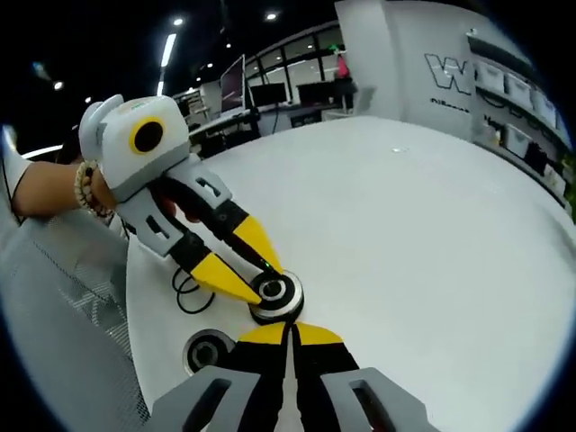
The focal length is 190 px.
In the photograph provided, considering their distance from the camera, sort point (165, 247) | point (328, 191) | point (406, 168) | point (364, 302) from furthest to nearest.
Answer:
point (406, 168) → point (328, 191) → point (364, 302) → point (165, 247)

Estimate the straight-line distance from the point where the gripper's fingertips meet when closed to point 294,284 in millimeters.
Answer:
22

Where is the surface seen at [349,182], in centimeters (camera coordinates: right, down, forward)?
(9.0, -7.0, 27.7)

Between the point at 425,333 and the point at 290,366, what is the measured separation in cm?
10.1

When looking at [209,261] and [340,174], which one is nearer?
[209,261]

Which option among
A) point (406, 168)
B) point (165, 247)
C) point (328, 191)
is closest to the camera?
point (165, 247)

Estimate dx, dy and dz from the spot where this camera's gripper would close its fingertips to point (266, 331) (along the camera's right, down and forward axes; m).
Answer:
(-0.017, -0.006, -0.035)

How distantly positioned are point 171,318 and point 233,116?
26.13 inches

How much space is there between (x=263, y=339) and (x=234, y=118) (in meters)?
0.704

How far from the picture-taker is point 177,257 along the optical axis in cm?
10.8

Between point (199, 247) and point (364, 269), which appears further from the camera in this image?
point (364, 269)

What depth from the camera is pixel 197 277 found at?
108mm

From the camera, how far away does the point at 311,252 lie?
0.181 metres

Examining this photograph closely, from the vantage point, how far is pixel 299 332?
0.091 metres

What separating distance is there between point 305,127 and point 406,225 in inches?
24.16

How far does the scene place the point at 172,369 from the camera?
0.098m

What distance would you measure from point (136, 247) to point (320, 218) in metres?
0.283

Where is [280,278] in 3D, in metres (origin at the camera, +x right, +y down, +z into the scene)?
(-0.008, 0.037, 0.136)

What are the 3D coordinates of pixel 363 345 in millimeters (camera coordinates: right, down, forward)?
(50, 81, 106)

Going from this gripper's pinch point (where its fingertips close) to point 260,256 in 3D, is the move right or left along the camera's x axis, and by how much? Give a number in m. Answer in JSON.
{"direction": "left", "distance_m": 0.026}

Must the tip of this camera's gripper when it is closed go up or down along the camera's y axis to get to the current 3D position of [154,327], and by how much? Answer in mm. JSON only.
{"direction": "down", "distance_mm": 33}

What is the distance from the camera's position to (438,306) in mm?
111

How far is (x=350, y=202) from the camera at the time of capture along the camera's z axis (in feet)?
0.771

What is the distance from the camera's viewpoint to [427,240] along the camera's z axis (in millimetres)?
165

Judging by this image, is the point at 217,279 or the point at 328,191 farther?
the point at 328,191

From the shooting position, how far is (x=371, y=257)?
16.4 cm

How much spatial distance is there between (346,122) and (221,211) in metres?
0.749
